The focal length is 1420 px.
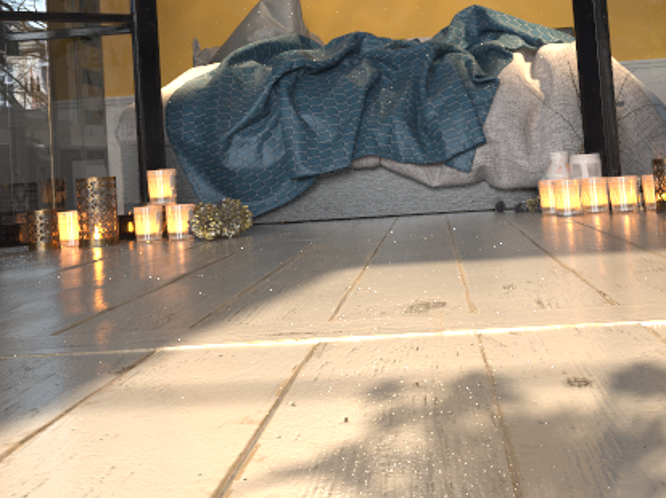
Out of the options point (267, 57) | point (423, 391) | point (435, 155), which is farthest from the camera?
point (267, 57)

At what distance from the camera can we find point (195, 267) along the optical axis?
2652mm

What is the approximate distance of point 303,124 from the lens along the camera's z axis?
4.63m

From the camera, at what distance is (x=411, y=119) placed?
4650mm

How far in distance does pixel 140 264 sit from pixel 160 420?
1.87 m

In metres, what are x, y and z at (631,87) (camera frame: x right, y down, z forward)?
(0.85, -0.46, 4.08)

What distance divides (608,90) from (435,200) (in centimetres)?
82

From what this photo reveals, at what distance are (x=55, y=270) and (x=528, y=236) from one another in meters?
0.99

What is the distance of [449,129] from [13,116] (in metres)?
1.41

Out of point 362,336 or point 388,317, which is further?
point 388,317

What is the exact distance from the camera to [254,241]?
3641 mm

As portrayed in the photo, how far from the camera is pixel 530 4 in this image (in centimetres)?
681

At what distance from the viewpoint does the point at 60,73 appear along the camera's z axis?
13.3ft

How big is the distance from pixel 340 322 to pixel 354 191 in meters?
3.20

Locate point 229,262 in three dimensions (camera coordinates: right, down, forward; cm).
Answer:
(-20, 3, 280)

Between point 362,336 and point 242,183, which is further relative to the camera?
point 242,183

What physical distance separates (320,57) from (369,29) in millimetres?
2048

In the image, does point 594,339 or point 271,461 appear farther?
point 594,339

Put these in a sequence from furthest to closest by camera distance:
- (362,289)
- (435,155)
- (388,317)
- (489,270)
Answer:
1. (435,155)
2. (489,270)
3. (362,289)
4. (388,317)

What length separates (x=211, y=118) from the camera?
4670 millimetres

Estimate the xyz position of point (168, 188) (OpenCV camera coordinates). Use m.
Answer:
(-0.45, -0.17, 3.91)

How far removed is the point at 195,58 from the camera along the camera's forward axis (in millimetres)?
6505

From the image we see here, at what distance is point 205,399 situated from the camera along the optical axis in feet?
3.60
